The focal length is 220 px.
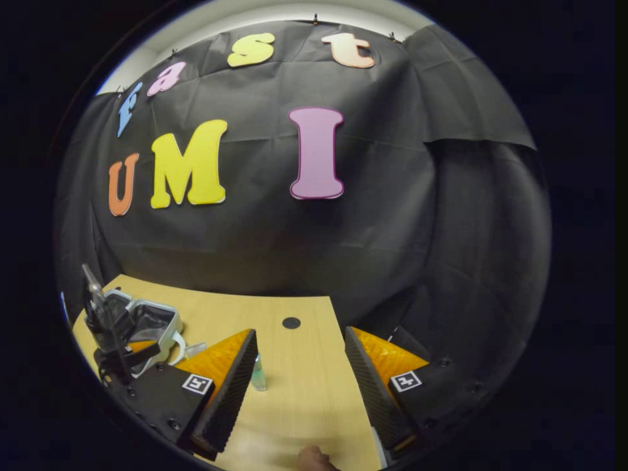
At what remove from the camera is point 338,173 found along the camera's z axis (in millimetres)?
648

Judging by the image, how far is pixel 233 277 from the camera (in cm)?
71.4

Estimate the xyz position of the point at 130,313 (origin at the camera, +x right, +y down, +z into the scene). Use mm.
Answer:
(-589, 268, 450)

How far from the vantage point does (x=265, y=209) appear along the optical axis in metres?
0.654

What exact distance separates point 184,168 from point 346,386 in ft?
2.853

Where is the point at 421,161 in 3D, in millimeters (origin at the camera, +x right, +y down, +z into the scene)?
(391, -310, 671)

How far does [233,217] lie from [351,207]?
1.243ft

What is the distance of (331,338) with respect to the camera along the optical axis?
0.548 m

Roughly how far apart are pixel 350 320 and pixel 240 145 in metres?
0.837

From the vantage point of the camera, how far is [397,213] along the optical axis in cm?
70.4

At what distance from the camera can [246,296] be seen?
73.7 cm

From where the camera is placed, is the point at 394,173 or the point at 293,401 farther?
the point at 394,173

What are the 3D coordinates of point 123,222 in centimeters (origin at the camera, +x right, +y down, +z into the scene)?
(-79.1, -9.2, 63.4)

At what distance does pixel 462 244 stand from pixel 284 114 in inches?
29.44

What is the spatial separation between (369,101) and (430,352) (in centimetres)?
109.8

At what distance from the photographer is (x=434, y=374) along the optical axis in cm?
6.3

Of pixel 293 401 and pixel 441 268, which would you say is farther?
pixel 441 268

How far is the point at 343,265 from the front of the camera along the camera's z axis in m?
0.733

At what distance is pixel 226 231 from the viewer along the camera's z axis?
0.664 m

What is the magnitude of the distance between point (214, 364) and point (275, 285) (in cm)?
66.7

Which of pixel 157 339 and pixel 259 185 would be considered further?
pixel 259 185
